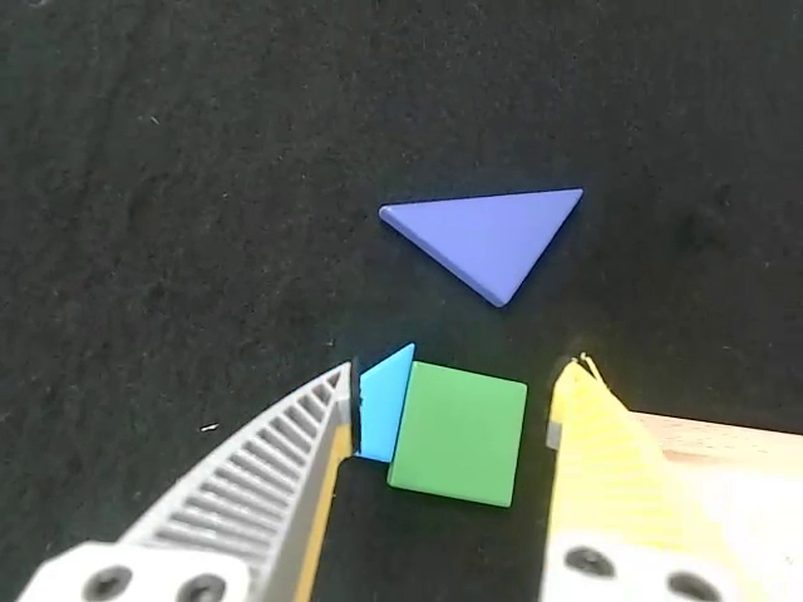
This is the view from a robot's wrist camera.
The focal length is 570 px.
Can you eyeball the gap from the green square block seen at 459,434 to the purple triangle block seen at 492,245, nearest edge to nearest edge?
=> 2.1 centimeters.
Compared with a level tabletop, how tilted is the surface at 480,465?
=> 1 degree.
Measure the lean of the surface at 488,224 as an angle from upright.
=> 89 degrees.
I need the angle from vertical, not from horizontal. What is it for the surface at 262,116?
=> 90 degrees.
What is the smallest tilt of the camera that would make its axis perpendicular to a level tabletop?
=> 14 degrees.
